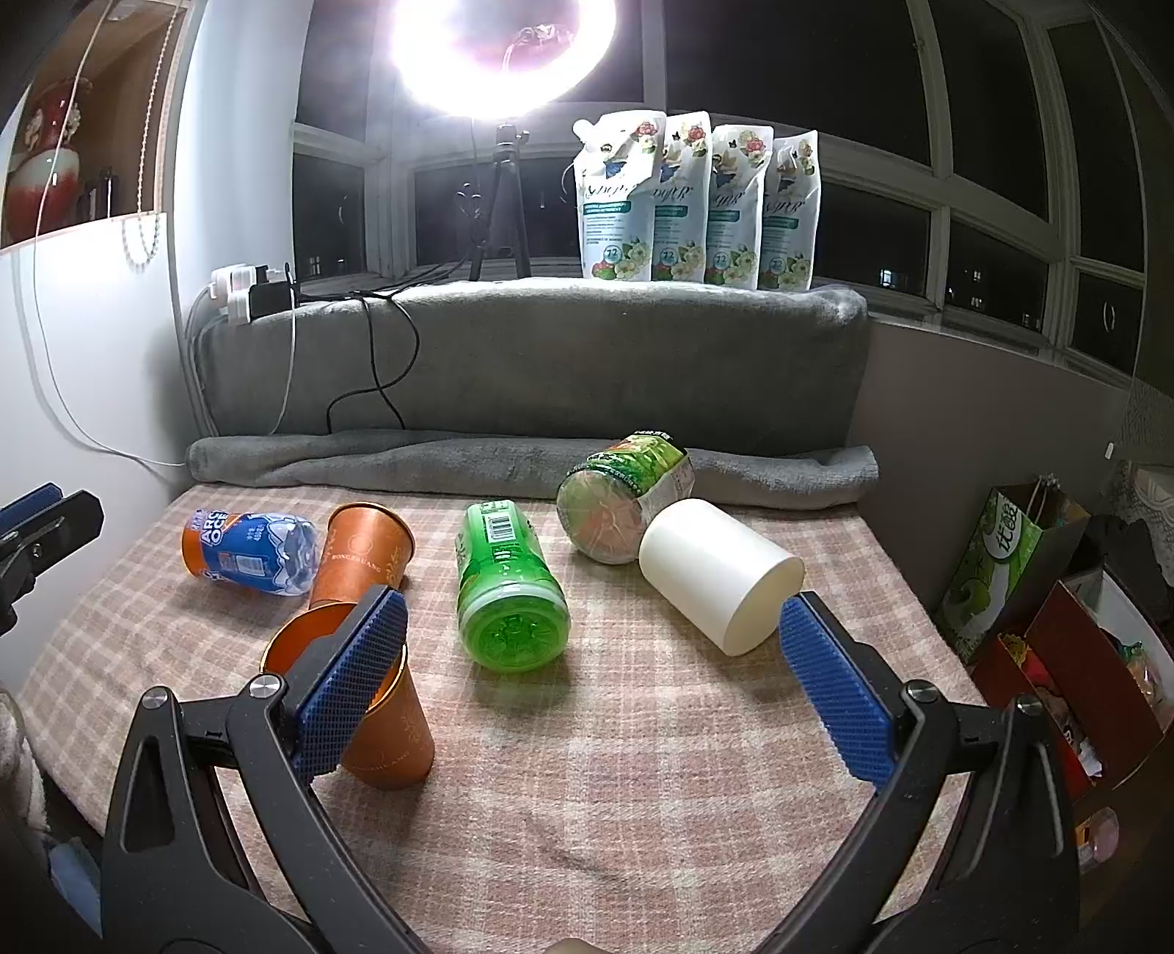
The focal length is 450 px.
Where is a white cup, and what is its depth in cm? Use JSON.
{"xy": [720, 577], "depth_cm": 24.8}
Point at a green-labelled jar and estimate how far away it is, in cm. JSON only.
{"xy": [624, 496], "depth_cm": 31.4}
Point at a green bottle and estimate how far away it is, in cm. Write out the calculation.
Location: (507, 580)
Edges: (457, 594), (556, 578)
Apparent span = √((556 − 457)² + (594 − 578)²) = 100 px
Real span ≈ 5.8 cm
Depth = focal length × real span ÷ apparent span = 450 × 5.8 ÷ 100 = 26.1 cm
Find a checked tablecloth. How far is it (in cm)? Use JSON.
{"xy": [624, 771], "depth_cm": 19.3}
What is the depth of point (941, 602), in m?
0.56
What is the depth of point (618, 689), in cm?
24.5
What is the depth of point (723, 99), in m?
0.86
